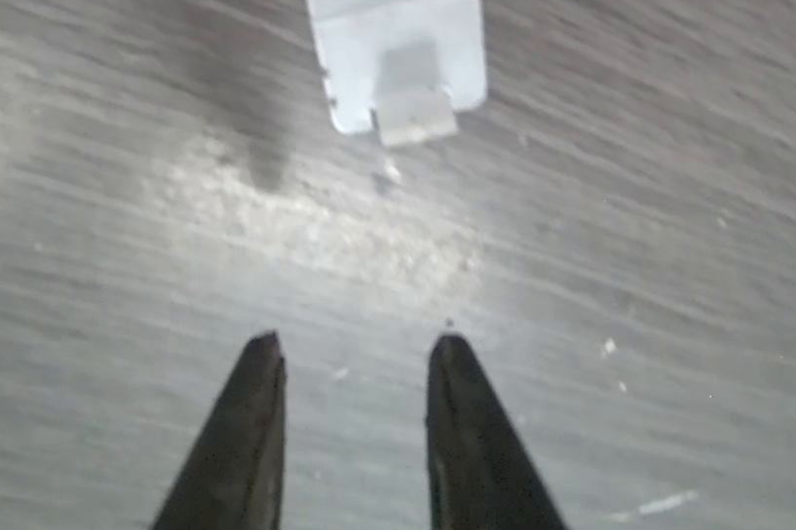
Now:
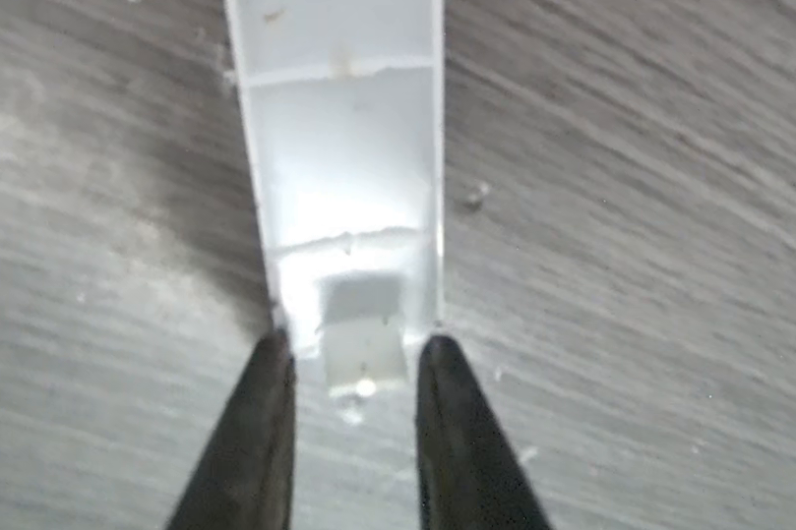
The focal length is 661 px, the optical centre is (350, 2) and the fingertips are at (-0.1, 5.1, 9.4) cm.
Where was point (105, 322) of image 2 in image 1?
[147, 88]
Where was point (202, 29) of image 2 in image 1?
out of view
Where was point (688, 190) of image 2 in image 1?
out of view
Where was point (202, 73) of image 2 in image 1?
out of view
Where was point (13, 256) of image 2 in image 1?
[55, 14]
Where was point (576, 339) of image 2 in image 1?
[598, 99]
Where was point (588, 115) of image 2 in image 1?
out of view
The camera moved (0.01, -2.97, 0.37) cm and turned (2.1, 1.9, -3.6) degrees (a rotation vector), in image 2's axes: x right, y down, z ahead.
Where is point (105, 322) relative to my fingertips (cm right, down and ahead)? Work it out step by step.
In image 1: (147, 88)
Lens distortion: small
With the camera's turn undone = (147, 88) rotated by (-2.1, -1.9, 3.6) degrees = (116, 100)
Parallax in y = 100 - 322 = -222 px
Pixels from centre = 100 - 2 = 98 px
Depth = (focal length * move down - pixels from centre * move ahead) / parallax = (661 * (-2.97) - 98 * 0.37) / (-222) = (-1963.17 - 36.26) / (-222) = -1999.43 / (-222) = 9.0 cm
Right of the camera ≈ -3.4 cm
Down from the camera ≈ 4.1 cm
From the fingertips = (right, down, depth) - fingertips = (-3.4, 4.1, 9.0) - (-0.1, 5.1, 9.4) = (-3.3, -1.0, -0.4) cm
Between the fingers? maybe
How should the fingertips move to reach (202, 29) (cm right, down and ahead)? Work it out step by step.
In image 1: out of view, so can't triangulate
Depth ≈ 8.1 cm
Right of the camera = (x - centre x) * depth / focal length = (202 - 350) * 8.1 / 661 = -1.8 cm
Down from the camera = (y - centre y) * depth / focal length = (29 - 2) * 8.1 / 661 = 0.3 cm
From the fingertips = (right, down, depth) - fingertips = (-1.8, 0.3, 8.1) - (-0.1, 5.1, 9.4) = (-1.7, -4.8, -1.3) cm
Between the fingers? no
